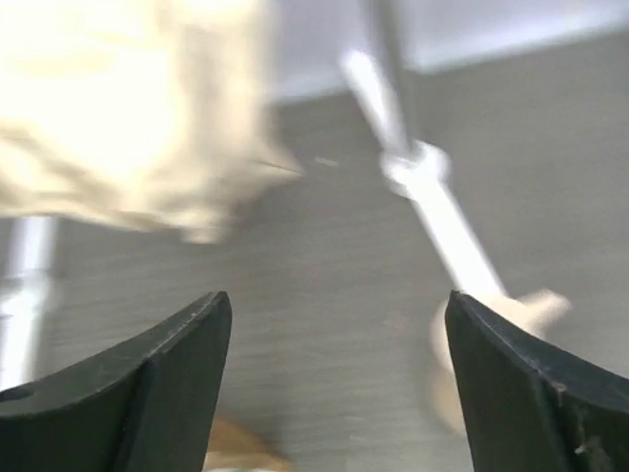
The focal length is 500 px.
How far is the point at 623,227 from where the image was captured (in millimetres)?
449

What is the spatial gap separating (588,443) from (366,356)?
42.2 cm

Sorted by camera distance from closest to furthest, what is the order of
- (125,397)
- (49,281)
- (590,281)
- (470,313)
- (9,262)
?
(125,397) < (470,313) < (590,281) < (49,281) < (9,262)

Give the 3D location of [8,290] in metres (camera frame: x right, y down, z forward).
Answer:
(-0.345, 0.062, 0.581)

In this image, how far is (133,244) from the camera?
0.626m

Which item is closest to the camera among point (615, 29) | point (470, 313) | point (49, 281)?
point (470, 313)

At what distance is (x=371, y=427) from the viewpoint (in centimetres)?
44.2

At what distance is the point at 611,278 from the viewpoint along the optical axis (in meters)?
0.432

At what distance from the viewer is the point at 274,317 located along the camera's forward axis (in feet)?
1.712

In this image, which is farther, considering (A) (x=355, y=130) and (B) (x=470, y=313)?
(A) (x=355, y=130)

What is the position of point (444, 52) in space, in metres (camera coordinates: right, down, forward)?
(0.157, -0.221, 0.598)

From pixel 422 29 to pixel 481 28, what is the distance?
0.226ft

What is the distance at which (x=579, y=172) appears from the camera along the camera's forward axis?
19.14 inches

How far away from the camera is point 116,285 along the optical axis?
606 mm

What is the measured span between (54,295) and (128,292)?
0.329ft

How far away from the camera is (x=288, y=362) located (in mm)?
494

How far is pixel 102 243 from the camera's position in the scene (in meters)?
0.643

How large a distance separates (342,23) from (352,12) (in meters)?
0.018

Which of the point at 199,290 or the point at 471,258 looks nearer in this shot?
the point at 471,258

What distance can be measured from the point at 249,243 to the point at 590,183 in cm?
36.3

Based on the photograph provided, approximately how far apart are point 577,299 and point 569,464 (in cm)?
42.1

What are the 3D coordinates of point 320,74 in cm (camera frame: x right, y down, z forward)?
(0.9, -20.2, 63.2)

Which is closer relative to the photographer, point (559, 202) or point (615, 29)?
point (559, 202)
